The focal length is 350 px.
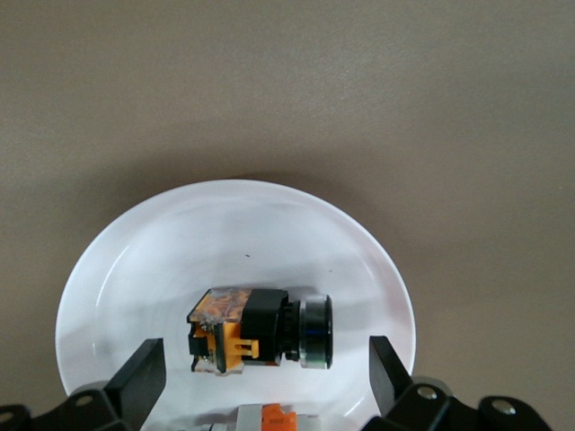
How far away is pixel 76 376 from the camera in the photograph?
0.18 m

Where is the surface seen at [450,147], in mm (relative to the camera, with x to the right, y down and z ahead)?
(84, -36, 180)

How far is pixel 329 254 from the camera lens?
185 millimetres

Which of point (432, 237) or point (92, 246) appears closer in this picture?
point (92, 246)

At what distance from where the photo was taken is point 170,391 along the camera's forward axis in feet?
0.66

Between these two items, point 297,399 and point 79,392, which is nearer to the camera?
point 79,392

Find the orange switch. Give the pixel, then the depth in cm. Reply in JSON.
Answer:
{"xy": [261, 329], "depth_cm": 15.8}

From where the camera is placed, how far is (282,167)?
0.18 meters

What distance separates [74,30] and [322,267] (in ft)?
0.55

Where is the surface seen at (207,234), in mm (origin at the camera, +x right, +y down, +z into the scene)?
(-42, 9, 180)

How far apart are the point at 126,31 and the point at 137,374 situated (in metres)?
0.15

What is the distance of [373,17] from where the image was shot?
16.5cm

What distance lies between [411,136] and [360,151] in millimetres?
27

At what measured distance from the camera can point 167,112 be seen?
0.17m

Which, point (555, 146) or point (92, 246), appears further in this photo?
point (555, 146)

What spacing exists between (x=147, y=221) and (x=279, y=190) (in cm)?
6.8

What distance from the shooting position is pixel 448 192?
0.610ft

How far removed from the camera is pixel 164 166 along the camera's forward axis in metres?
0.18

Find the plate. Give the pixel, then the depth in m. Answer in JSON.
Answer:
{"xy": [136, 270], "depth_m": 0.183}
